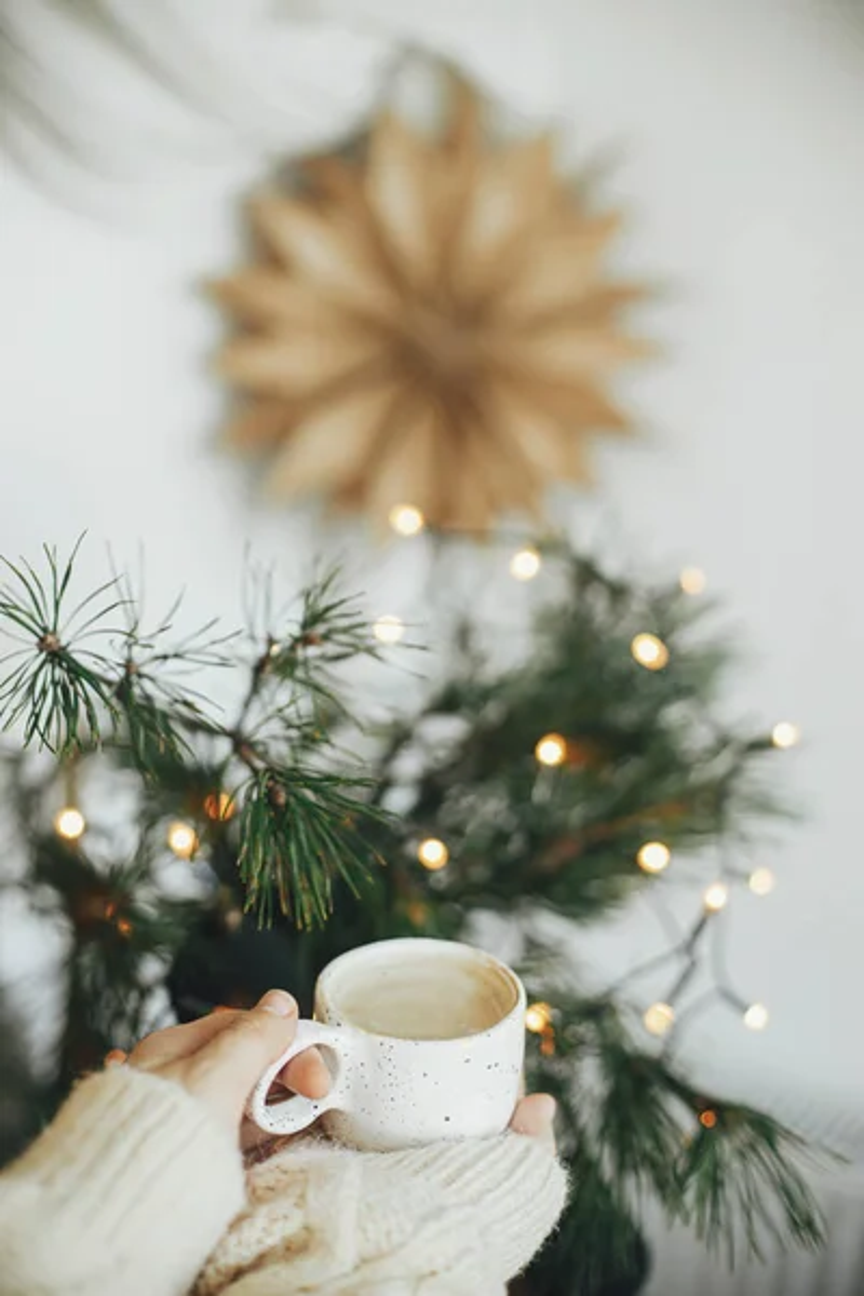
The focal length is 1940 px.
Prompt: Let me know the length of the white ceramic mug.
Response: 11.7 cm.

